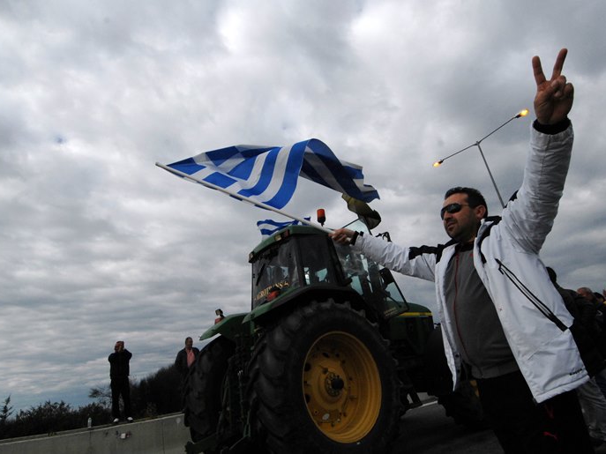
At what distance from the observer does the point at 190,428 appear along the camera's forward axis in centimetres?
447

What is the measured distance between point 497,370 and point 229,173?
10.2 feet

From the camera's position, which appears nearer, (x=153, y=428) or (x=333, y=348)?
(x=333, y=348)

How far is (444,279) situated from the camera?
2.21m

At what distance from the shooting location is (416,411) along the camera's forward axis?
7.69m

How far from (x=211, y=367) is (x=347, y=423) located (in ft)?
5.63

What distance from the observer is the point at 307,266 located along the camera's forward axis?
4602 millimetres

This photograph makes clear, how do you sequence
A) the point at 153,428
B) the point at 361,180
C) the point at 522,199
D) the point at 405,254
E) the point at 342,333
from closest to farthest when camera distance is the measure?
the point at 522,199 < the point at 405,254 < the point at 342,333 < the point at 361,180 < the point at 153,428

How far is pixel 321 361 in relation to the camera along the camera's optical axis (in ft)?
12.4

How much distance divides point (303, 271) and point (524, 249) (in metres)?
2.89

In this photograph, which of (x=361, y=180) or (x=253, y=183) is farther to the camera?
(x=361, y=180)

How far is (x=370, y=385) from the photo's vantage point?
3892 millimetres

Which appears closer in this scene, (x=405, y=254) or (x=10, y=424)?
(x=405, y=254)

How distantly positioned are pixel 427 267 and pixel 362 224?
280 cm

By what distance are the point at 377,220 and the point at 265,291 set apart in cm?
176

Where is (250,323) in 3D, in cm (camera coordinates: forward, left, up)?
(454, 60, -112)

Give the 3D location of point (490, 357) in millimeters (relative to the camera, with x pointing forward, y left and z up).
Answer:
(1902, -904, -628)

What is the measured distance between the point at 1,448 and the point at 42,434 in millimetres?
1113

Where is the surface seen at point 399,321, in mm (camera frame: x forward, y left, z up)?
(5291, -1290, -1266)

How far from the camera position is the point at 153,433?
5.88 meters

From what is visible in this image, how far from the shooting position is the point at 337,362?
12.8ft

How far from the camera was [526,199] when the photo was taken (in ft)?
5.29

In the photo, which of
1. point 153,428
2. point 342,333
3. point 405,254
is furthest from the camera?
point 153,428
